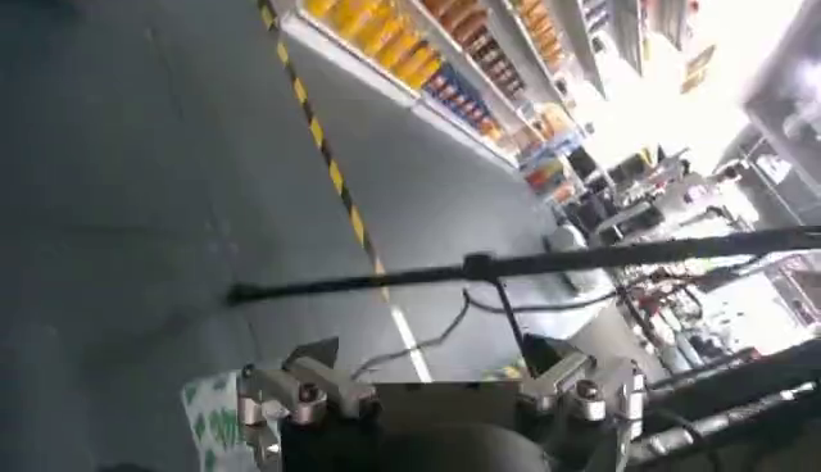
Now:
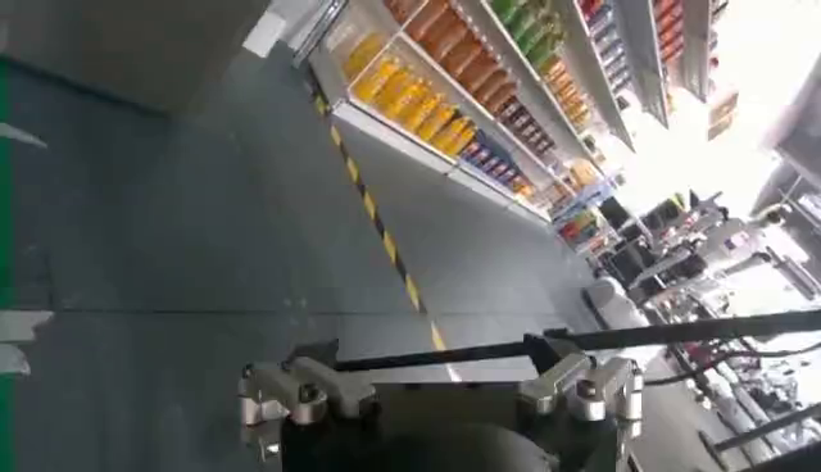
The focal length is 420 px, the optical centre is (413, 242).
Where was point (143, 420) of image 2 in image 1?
[2, 342]
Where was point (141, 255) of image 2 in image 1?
[10, 159]
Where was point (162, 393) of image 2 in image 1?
[32, 313]
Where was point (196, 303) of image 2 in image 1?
[87, 218]
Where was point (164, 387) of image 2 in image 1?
[36, 308]
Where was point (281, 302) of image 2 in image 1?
[198, 224]
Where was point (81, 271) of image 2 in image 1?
out of view
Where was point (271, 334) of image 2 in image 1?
[182, 257]
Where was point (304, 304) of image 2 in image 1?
[227, 228]
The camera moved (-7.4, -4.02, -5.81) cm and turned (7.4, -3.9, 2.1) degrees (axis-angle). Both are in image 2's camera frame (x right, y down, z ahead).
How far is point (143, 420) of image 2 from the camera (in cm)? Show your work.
In image 1: (2, 342)
Lens distortion: small
Without the rotation = (2, 342) rotated by (-7.4, 3.9, -2.1) degrees = (44, 408)
Shift in x = 44 - 143 = -99 px
Pixels from centre = 44 - 413 = -369 px
Depth = (focal length * move right - pixels from centre * move ahead) / shift = (420 * (-7.4) - (-369) * (-5.81)) / (-99) = (-3108 - 2143.89) / (-99) = -5251.89 / (-99) = 53.0 cm
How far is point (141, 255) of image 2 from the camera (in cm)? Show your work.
In image 1: (10, 159)
Lens distortion: small
Without the rotation = (10, 159) rotated by (-7.4, 3.9, -2.1) degrees = (65, 231)
Shift in x = 65 - 141 = -76 px
Pixels from centre = 65 - 413 = -348 px
Depth = (focal length * move right - pixels from centre * move ahead) / shift = (420 * (-7.4) - (-348) * (-5.81)) / (-76) = (-3108 - 2021.88) / (-76) = -5129.88 / (-76) = 67.5 cm
